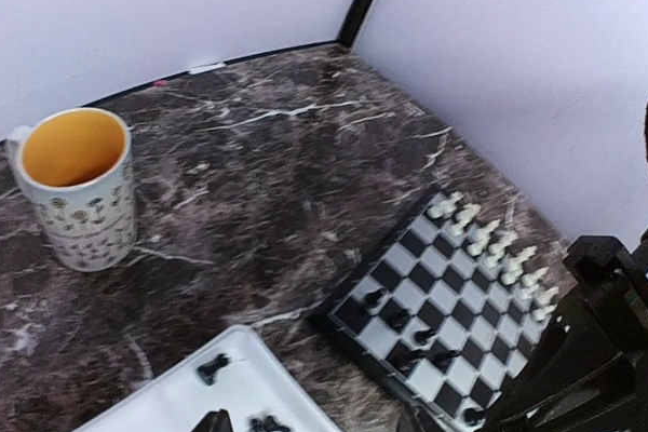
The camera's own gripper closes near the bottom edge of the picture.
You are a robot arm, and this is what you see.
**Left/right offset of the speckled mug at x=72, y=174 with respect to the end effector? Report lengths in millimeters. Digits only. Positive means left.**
207

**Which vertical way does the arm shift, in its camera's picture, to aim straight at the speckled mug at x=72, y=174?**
up

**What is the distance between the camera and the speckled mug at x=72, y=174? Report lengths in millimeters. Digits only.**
275

